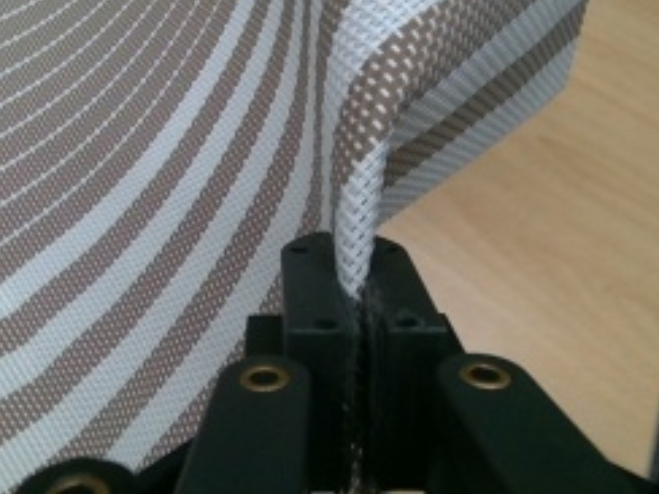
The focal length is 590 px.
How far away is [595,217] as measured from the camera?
0.846 feet

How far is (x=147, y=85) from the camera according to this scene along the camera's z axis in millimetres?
216

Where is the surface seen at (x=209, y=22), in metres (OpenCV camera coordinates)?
(-0.049, -0.091, 0.234)

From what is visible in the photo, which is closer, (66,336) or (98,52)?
(66,336)

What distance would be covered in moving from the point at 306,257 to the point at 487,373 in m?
0.037

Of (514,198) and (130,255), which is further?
(514,198)

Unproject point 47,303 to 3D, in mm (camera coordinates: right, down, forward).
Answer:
(-84, 17, 170)

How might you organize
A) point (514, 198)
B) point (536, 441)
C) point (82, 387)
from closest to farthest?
point (536, 441), point (82, 387), point (514, 198)

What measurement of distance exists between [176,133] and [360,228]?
0.135 m

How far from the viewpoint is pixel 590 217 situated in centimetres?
25.7

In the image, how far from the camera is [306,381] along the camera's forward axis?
0.070 meters

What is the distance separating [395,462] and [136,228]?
0.433ft

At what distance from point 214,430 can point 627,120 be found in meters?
0.284

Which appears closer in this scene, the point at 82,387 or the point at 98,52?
the point at 82,387

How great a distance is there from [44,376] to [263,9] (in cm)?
16.4

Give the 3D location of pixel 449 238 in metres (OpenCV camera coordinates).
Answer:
(0.046, -0.003, 0.233)

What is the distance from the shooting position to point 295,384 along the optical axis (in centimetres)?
6.9

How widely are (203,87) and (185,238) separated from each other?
0.065 m

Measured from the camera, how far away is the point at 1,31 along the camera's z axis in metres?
0.215

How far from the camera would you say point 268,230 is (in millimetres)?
190

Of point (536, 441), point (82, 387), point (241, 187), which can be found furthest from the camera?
point (241, 187)

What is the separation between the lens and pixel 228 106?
21.4cm

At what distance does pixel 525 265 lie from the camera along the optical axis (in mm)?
238
